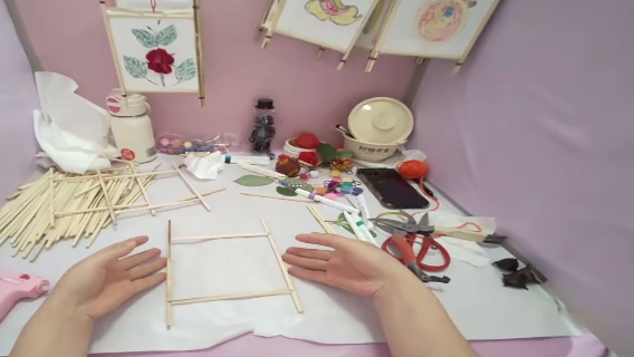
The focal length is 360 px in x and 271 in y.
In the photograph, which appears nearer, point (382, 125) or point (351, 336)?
point (351, 336)

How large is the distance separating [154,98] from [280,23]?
1.045 feet

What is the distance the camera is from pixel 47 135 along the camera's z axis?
2.009ft

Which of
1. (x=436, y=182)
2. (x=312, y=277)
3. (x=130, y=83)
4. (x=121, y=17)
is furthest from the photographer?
(x=436, y=182)

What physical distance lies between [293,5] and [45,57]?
482 millimetres

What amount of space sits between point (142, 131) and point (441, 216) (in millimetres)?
599

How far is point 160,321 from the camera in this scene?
34.7 cm

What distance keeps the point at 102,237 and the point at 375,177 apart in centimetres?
59.0

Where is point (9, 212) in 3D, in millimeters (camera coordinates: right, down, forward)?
(-495, 66, 483)

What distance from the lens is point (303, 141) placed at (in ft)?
2.79

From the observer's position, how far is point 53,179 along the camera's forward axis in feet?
1.92

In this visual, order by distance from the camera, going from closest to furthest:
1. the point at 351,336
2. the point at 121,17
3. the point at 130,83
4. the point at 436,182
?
the point at 351,336
the point at 121,17
the point at 130,83
the point at 436,182

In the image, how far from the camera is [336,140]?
0.93 m

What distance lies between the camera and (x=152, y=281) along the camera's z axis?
0.39m

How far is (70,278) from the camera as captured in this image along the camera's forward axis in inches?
11.68

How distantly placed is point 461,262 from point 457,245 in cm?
4.1

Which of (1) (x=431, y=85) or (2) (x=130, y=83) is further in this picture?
(1) (x=431, y=85)

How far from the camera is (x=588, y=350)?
1.635ft

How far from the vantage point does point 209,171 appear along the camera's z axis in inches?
27.14

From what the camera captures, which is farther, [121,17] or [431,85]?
[431,85]

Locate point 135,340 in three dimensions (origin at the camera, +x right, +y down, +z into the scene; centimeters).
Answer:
(-19.0, 22.9, 32.1)

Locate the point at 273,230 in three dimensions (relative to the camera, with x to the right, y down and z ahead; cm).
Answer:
(-6.8, 10.7, 54.7)

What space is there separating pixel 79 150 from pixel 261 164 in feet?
1.22
